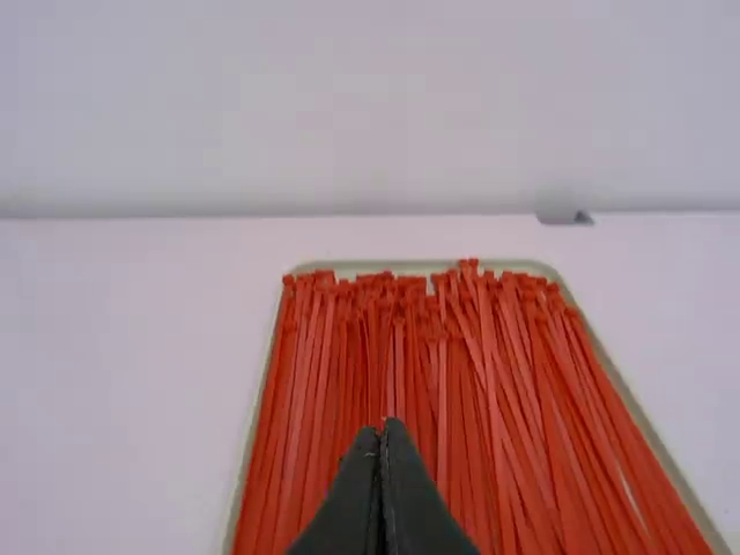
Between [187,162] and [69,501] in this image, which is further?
[187,162]

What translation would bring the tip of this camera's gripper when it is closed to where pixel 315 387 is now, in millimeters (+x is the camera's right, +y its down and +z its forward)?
(-46, 40, 222)

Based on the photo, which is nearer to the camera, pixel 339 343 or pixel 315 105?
pixel 339 343

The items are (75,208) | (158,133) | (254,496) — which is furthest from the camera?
(75,208)

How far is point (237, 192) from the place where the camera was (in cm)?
55.4

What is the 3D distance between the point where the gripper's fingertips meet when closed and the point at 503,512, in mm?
190

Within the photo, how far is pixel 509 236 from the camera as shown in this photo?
51.8cm

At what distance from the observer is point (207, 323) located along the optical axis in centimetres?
38.1

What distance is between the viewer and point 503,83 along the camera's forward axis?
1.633 ft

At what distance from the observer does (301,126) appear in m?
0.515

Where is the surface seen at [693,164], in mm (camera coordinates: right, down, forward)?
(392, -147, 560)

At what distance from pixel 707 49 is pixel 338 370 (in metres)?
0.523

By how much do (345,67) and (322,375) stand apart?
1.105ft

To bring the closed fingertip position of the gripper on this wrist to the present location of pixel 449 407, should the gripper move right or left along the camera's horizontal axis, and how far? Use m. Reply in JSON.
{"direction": "right", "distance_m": 0.047}

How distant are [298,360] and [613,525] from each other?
8.78 inches

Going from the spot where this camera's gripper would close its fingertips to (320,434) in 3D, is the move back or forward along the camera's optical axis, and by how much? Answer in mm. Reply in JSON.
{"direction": "forward", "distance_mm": 191}

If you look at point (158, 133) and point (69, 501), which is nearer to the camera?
point (69, 501)

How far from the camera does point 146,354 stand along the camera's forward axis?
349mm

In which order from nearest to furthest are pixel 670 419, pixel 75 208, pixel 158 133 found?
pixel 670 419 → pixel 158 133 → pixel 75 208

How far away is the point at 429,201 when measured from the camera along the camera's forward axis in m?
0.572

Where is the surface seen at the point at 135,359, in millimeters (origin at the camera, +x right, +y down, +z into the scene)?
(-188, 59, 345)

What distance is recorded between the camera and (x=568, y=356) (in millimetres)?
346

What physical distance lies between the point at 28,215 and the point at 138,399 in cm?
39.8

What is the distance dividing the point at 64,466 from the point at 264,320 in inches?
6.56

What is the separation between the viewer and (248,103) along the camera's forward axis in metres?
0.498

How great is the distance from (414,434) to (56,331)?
306 mm

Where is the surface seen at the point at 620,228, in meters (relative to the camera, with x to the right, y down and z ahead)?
(0.287, -0.064, 0.536)
